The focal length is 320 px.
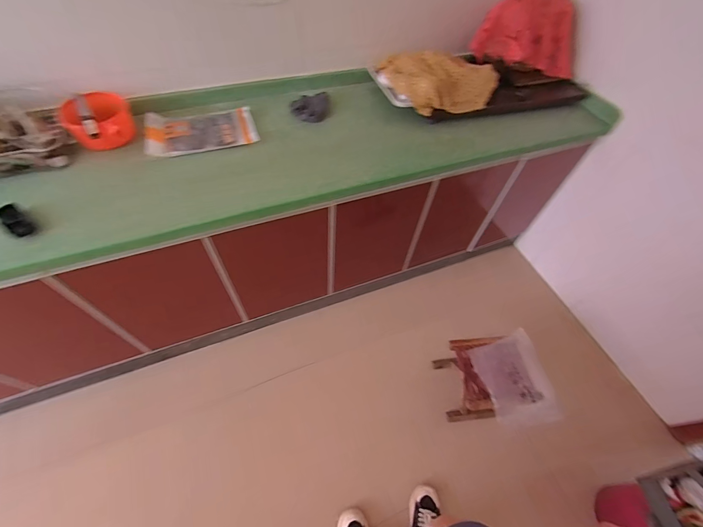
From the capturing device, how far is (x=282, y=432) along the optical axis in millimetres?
1878

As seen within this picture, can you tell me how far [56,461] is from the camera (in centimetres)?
150.2

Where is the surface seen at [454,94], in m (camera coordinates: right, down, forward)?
(0.362, -0.591, 1.124)

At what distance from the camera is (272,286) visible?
143.9 cm

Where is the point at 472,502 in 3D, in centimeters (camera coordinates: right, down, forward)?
(45.6, 90.0, 120.8)

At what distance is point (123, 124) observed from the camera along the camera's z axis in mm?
933

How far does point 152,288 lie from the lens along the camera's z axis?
1.022 meters

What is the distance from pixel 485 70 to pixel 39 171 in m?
1.401

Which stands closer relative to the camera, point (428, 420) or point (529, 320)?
point (428, 420)

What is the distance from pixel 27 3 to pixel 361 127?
0.921 meters

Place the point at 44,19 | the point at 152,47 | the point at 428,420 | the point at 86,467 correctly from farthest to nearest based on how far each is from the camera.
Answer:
the point at 86,467 > the point at 428,420 > the point at 152,47 > the point at 44,19

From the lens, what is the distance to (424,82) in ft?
3.565

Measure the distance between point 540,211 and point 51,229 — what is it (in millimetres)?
1999

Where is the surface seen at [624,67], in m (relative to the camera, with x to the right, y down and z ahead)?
(1.008, -0.723, 1.186)

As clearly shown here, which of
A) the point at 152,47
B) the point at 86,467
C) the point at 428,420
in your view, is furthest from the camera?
the point at 86,467

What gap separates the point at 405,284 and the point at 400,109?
0.827 m

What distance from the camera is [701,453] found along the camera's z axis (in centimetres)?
135.5

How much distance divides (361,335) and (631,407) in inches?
51.86

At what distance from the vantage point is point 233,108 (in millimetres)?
1078

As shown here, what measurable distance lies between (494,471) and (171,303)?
135.4 centimetres

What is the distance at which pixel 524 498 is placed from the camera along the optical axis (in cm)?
121.5

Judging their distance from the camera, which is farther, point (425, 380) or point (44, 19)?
point (425, 380)
